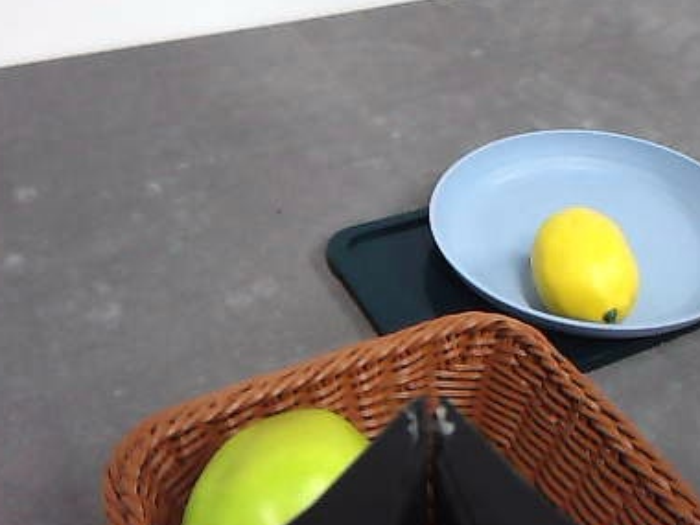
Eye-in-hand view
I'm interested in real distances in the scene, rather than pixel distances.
| range the point at (540, 501) to the point at (210, 210) | 492 mm |
| the point at (496, 328)–the point at (181, 339) distance | 183 mm |
| the point at (496, 328) camera depth | 387 mm |
| depth to the point at (365, 277) | 508 mm |
| nearest to cam (the point at (181, 339)|the point at (501, 89)) | the point at (181, 339) |
| the point at (540, 501) depth value | 95 mm |
| line length the point at (365, 277) to the point at (398, 516) | 415 mm |
| sensor-to-point at (210, 210) distance | 569 mm |
